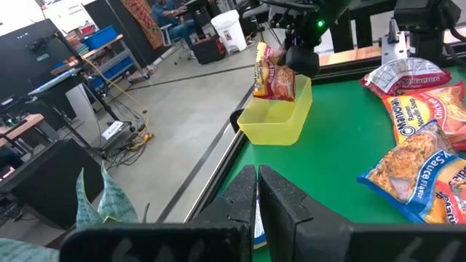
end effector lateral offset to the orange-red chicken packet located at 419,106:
12 in right
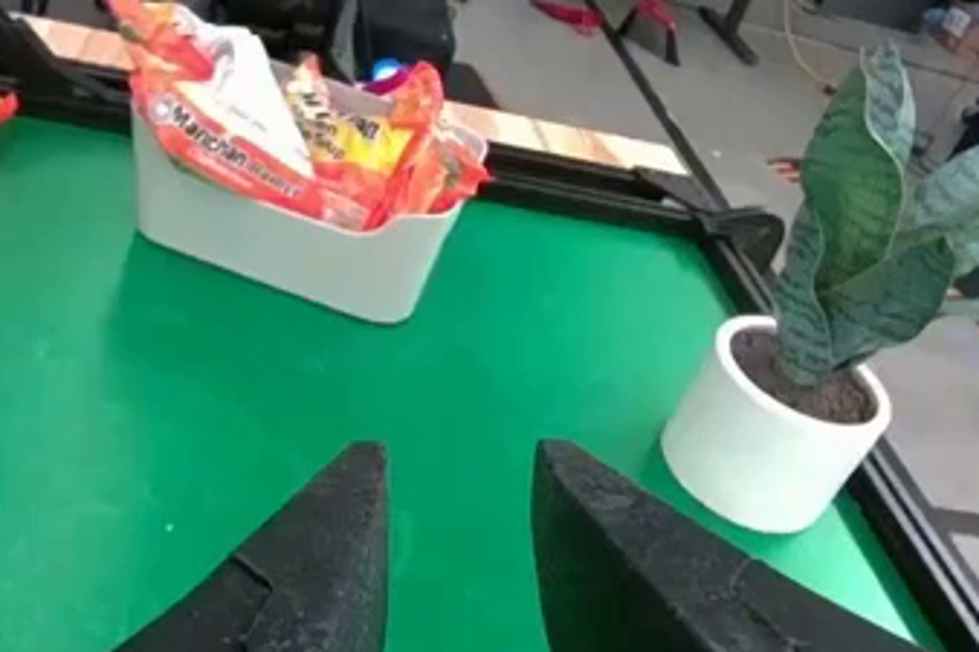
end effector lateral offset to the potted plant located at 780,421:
7 in right
